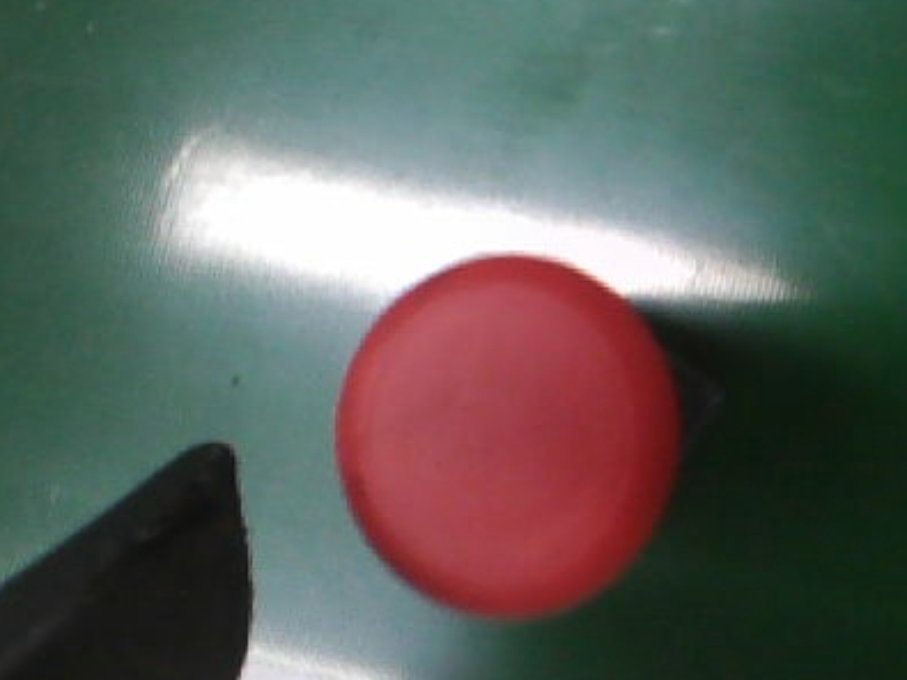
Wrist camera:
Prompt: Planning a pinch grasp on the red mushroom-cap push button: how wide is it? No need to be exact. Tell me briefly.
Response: Best guess: 38 mm.

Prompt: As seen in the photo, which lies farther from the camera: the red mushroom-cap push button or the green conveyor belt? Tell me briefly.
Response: The green conveyor belt, by depth.

